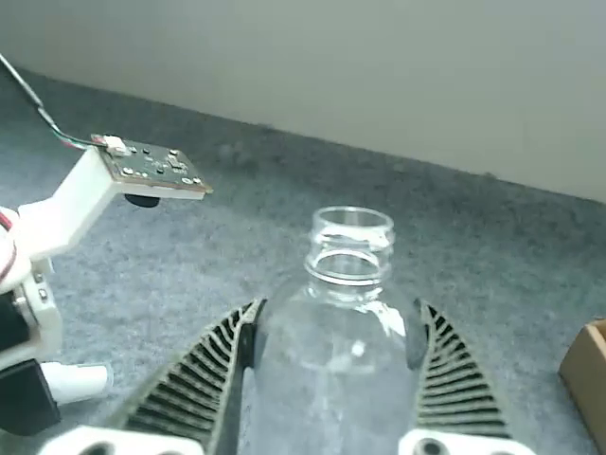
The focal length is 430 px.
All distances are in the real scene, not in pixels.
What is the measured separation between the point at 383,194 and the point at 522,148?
0.140m

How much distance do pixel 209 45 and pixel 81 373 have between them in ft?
1.253

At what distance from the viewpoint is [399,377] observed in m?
0.102

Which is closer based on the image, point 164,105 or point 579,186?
point 579,186

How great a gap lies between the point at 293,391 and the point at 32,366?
11.6cm

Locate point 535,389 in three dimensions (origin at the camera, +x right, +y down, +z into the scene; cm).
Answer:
(12.5, 9.0, 24.1)

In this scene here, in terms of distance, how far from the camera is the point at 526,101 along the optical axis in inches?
15.00

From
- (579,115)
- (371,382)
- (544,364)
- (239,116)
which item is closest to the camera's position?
(371,382)

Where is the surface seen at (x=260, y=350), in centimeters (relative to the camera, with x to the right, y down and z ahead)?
(-1.4, 3.2, 11.1)

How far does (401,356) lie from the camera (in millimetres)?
103

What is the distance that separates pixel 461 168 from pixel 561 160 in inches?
3.49

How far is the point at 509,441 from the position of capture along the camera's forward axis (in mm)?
74

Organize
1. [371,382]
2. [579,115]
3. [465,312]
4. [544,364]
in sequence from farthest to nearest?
[579,115] → [465,312] → [544,364] → [371,382]

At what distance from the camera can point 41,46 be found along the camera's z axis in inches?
23.04

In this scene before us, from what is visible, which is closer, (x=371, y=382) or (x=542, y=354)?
(x=371, y=382)

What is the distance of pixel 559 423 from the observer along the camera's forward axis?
22.5 centimetres

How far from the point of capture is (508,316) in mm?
284

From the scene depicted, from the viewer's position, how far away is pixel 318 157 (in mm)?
447

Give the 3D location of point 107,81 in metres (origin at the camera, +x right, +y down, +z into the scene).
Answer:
(-0.276, -0.195, 0.571)

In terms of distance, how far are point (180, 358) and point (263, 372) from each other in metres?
0.023

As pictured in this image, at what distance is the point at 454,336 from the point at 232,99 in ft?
1.499

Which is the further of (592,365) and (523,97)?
(523,97)

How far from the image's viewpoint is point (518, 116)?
39.0 centimetres
